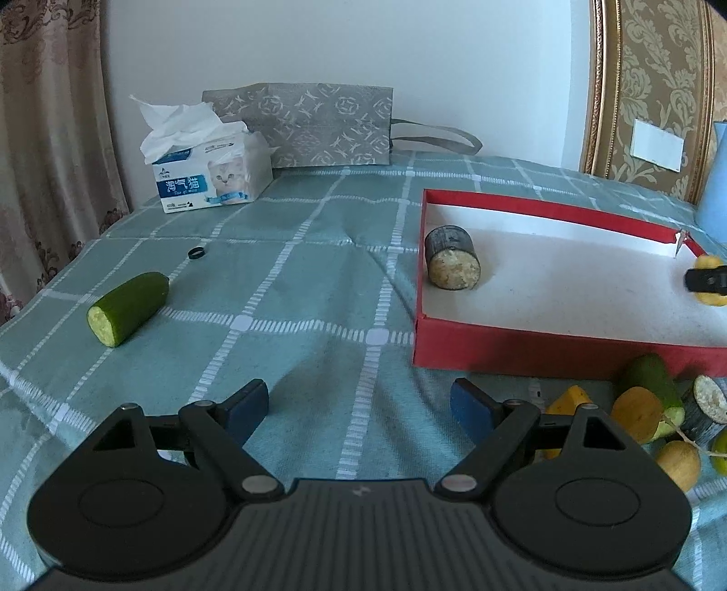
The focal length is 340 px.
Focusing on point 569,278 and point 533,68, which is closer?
point 569,278

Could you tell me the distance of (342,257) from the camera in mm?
270

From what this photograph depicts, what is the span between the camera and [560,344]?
5.76 inches

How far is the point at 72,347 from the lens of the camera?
189mm

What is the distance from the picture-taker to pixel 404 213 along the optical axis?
0.335 metres

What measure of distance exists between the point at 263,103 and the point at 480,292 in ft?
1.329

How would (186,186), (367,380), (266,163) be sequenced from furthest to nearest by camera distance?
1. (266,163)
2. (186,186)
3. (367,380)

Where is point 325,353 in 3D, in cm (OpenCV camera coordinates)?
(-2.0, 2.8, 18.8)

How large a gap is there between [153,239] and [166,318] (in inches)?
6.14

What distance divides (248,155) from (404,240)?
8.23 inches

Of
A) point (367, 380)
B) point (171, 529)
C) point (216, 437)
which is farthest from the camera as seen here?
point (367, 380)

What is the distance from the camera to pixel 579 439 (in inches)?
2.74

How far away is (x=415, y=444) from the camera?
0.465 ft

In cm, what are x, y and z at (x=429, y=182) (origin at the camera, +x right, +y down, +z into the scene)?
(8.8, -15.6, 41.5)

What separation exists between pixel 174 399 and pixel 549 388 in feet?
0.673

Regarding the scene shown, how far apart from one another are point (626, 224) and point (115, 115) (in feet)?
4.023

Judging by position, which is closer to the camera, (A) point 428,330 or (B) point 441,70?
(A) point 428,330

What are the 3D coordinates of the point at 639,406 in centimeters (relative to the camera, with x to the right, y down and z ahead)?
(12.0, 4.4, 10.5)

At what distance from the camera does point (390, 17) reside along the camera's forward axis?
542mm

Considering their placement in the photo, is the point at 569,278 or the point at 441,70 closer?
the point at 569,278

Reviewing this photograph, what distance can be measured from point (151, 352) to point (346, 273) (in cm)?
14.9

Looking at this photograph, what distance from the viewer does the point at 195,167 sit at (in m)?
0.344

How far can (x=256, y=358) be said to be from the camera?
187 mm
